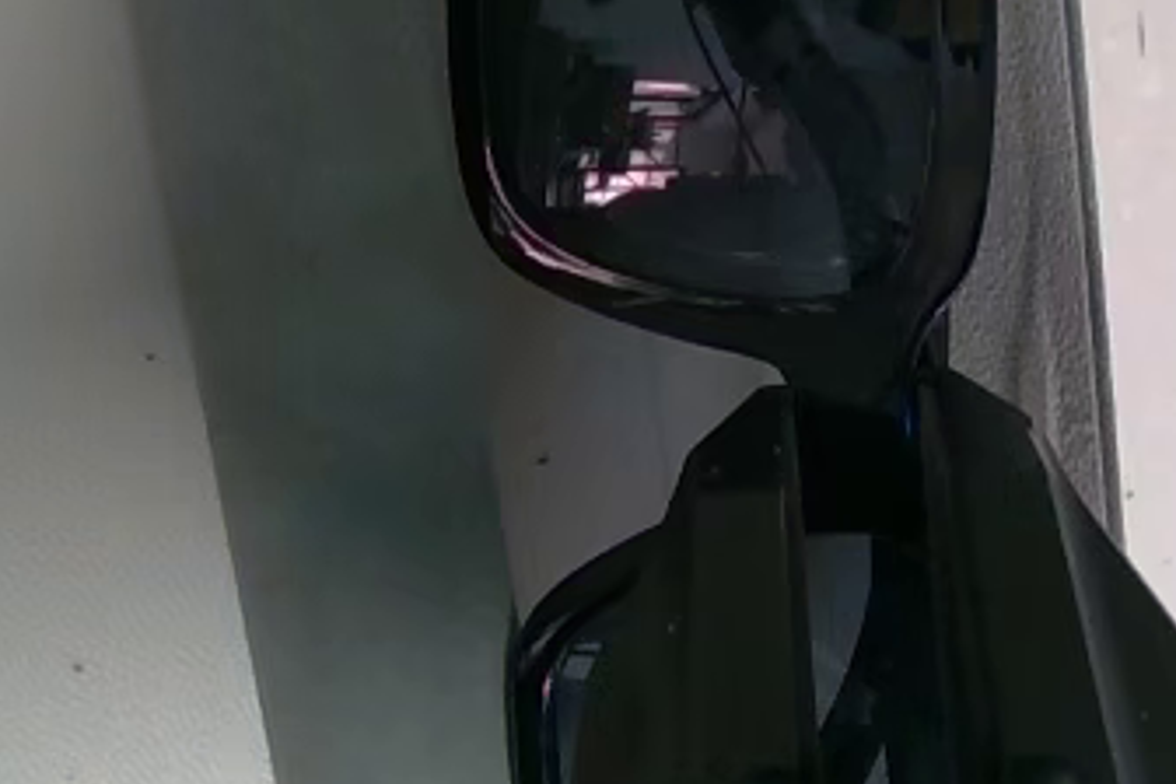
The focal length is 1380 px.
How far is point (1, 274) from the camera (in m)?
0.128
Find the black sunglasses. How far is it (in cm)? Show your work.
Location: (715, 43)
Endpoints: (449, 12), (995, 12)
Span in the image = 995 - 449 = 546 px
Actual span ~ 4.8 cm
Distance from the camera = focal length * actual span / span in the image = 1380 * 4.8 / 546 = 12.1 cm
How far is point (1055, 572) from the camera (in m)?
0.099
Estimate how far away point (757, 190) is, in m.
0.122
